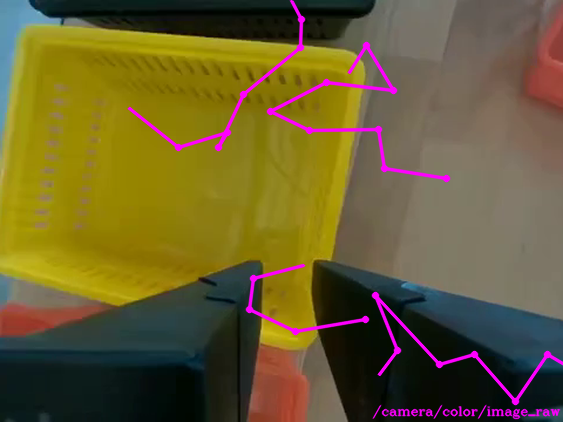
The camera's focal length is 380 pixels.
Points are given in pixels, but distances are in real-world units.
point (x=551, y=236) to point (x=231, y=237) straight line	19 cm
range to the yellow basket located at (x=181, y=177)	22 cm
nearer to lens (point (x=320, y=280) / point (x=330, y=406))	point (x=320, y=280)
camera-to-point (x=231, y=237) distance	22 cm
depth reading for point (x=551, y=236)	23 cm
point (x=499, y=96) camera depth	24 cm
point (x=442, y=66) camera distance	25 cm
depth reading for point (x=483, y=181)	24 cm
